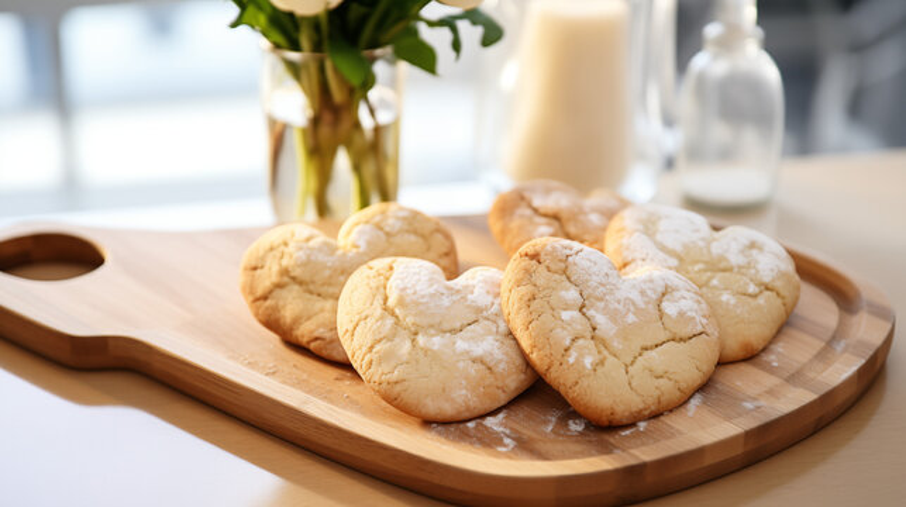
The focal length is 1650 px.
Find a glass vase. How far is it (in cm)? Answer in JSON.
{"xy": [329, 135], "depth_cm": 113.2}
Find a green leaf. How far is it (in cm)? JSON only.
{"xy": [348, 61], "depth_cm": 107.3}
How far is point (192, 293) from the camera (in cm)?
106.8
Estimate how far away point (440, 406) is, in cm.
90.5
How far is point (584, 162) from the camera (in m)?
1.22
